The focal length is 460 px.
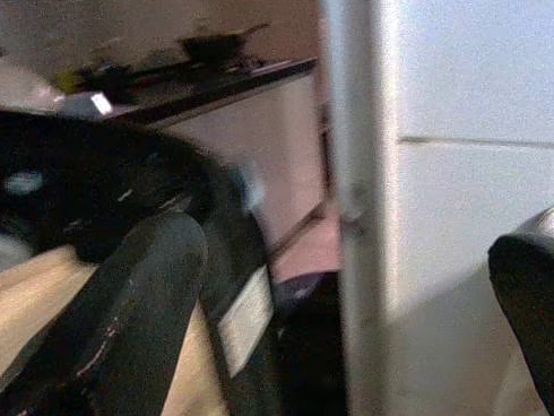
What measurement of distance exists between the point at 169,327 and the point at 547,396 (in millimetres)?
70

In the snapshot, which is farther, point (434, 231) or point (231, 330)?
point (434, 231)

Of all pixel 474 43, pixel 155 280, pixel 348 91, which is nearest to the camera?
pixel 155 280

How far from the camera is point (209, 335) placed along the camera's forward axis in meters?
0.304

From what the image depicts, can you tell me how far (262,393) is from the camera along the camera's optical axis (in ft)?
1.285

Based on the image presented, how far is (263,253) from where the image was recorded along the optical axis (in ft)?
1.244

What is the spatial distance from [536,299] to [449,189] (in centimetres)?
30.7

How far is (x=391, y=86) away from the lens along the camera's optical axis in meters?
0.349

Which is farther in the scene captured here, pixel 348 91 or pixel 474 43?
pixel 348 91

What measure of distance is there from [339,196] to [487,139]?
134mm

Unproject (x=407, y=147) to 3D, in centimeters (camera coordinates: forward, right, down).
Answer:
(37.2, 10.7, -5.0)

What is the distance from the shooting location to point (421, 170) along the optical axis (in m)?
0.376

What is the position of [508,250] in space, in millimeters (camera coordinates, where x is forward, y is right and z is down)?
(92, 48, 9)

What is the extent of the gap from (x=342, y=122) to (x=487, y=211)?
5.49 inches

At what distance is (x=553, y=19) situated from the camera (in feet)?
0.924

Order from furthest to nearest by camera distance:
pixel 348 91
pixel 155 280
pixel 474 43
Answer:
pixel 348 91
pixel 474 43
pixel 155 280

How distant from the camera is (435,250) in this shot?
0.402 m

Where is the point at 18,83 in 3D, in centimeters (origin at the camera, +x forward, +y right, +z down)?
(99.8, -53.7, -26.1)

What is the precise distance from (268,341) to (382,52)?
0.255 m

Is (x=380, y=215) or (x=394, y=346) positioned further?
(x=394, y=346)

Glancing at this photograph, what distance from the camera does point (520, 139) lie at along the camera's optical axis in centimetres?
32.7

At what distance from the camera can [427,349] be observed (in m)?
0.456

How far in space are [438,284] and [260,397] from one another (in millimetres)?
185
